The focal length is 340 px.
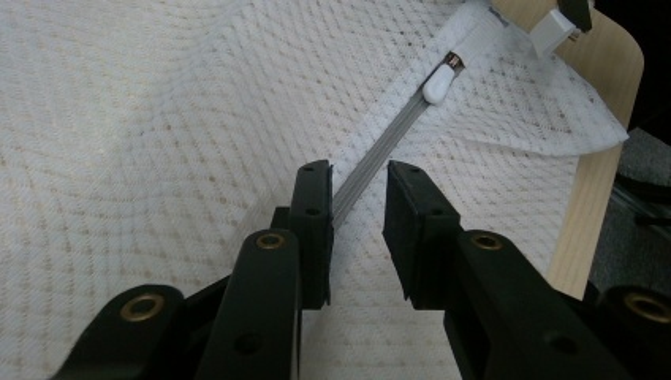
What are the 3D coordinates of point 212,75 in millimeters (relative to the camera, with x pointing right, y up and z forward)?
(-51, 48, 144)

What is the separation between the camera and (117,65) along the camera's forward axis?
0.137 metres

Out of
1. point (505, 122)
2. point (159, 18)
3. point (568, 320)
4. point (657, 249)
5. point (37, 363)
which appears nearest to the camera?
point (568, 320)

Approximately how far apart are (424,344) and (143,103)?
0.141 meters

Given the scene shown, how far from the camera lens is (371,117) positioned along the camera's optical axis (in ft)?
0.513

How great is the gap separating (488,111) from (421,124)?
0.040m

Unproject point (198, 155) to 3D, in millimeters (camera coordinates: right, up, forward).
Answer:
(-51, 13, 129)

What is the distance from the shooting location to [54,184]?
0.377 ft

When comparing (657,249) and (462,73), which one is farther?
(657,249)

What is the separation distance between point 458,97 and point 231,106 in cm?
11.0

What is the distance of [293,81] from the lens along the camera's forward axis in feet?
0.511

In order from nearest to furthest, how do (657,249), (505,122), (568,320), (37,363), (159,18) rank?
1. (568,320)
2. (37,363)
3. (159,18)
4. (505,122)
5. (657,249)

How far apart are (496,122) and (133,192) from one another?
16.4 centimetres

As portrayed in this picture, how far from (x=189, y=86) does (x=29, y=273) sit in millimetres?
84

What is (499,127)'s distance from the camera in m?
0.170

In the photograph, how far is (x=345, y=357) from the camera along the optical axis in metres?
0.117

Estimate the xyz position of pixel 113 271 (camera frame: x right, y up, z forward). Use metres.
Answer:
(-0.071, -0.026, 0.110)

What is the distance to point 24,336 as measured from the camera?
9.8 centimetres

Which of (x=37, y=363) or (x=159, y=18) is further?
(x=159, y=18)

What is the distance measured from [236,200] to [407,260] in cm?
6.9

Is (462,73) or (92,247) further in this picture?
(462,73)

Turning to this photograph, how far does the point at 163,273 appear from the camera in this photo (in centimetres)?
11.3

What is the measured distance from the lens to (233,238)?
12.3 centimetres
